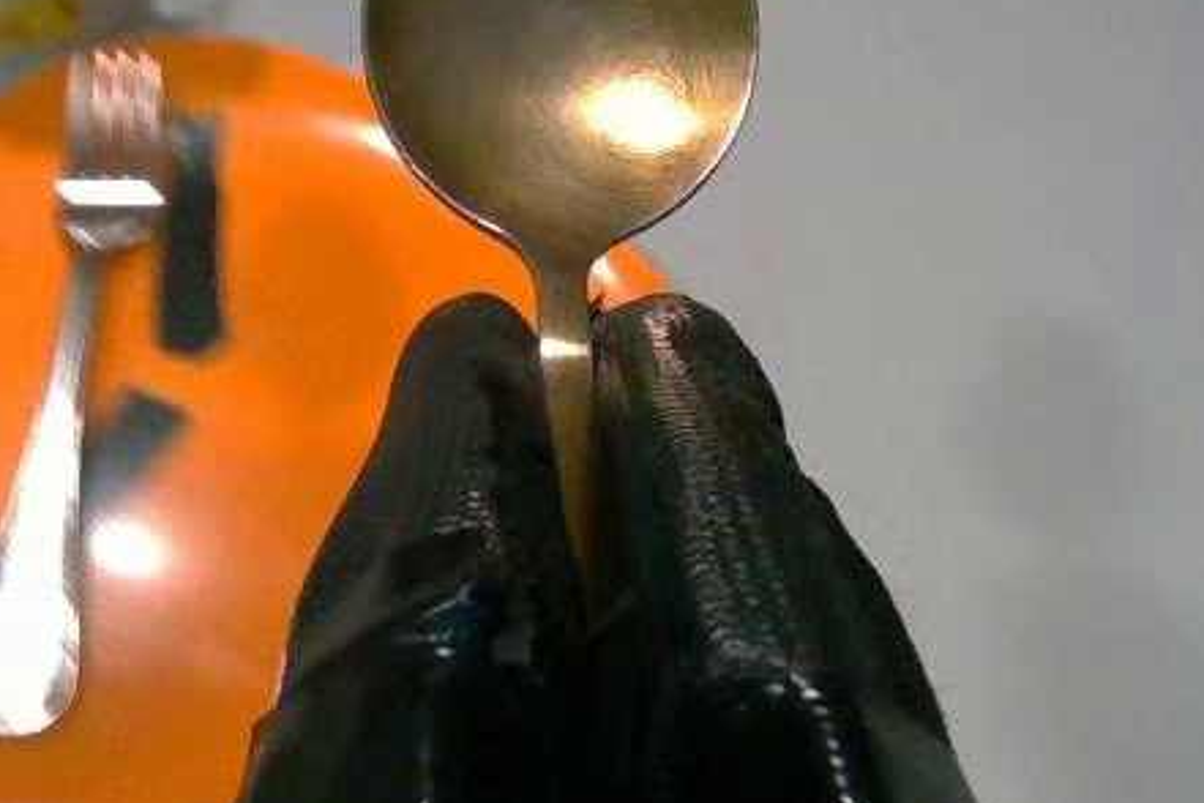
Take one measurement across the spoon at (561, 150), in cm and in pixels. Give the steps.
Real span ≈ 3.9 cm
Endpoints: (447, 202), (758, 61)
Span in pixels = √((758 − 447)² + (202 − 61)²) = 341 px
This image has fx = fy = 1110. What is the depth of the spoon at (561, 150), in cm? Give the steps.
Distance from the camera = focal length × real span / span in pixels = 1110 × 3.9 / 341 = 12.7 cm
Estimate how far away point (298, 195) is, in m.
0.312
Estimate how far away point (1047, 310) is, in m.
0.318
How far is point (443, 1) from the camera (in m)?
0.124
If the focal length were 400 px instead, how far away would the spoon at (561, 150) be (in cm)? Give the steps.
Distance from the camera = focal length × real span / span in pixels = 400 × 3.9 / 341 = 4.6 cm
